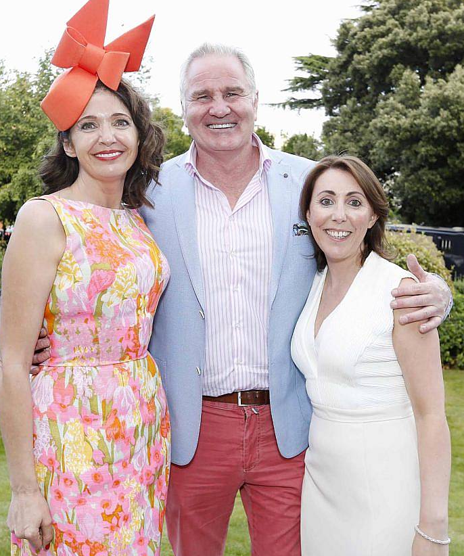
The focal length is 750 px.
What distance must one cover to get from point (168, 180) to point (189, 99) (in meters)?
0.34

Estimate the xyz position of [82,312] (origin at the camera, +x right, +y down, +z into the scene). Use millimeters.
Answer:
(-464, 106, 2317)

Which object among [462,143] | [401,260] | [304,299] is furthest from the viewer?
[462,143]

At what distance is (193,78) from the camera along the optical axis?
3031mm

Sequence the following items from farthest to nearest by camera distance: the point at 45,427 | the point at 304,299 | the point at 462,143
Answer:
the point at 462,143 > the point at 304,299 > the point at 45,427

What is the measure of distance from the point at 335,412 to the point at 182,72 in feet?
5.06

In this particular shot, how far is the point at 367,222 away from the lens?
262cm

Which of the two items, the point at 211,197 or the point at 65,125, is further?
the point at 211,197

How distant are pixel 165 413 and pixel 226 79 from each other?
133 centimetres

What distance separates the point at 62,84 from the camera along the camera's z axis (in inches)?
95.9

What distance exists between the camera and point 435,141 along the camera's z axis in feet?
55.7

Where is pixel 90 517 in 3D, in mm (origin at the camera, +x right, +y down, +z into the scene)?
(-433, 729, 2290)

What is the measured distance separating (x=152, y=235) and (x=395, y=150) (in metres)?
15.5

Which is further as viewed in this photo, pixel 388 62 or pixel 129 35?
pixel 388 62

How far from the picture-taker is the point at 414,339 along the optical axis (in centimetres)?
240

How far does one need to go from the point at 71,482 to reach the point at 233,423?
0.81 m

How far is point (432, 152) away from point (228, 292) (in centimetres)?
1509

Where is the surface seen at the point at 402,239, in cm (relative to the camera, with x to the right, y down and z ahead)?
(226, -52, 999)

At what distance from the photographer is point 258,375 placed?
9.59 ft

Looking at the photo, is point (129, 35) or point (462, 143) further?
point (462, 143)

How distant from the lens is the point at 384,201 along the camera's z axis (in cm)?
266

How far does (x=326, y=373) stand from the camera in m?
2.55

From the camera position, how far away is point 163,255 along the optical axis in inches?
106
